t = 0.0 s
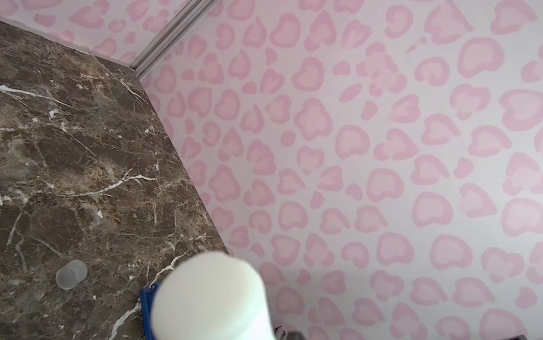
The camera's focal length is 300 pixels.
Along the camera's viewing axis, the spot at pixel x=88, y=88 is 55 centimeters out.
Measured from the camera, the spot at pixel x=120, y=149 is 54 centimeters away.
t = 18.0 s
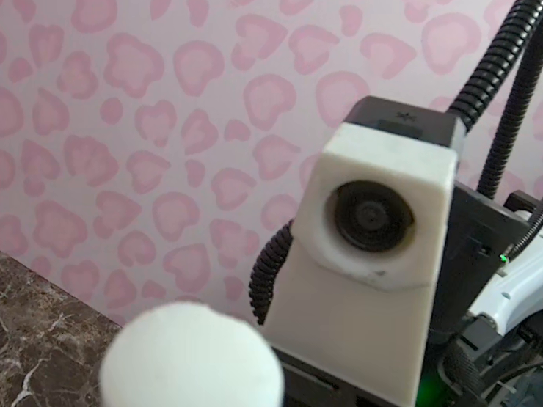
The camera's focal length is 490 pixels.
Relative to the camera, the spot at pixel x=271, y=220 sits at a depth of 73 centimeters.
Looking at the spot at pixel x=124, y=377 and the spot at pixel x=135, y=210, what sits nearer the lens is the spot at pixel x=124, y=377.
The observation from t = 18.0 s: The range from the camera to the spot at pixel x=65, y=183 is 71 centimeters.
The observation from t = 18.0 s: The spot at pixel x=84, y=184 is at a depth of 71 centimeters.
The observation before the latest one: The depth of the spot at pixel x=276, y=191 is 73 centimeters.
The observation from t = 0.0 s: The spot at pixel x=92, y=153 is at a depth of 47 centimeters.
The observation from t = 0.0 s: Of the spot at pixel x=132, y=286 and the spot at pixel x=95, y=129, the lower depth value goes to the spot at pixel x=132, y=286.
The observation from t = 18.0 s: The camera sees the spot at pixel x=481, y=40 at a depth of 69 centimeters.
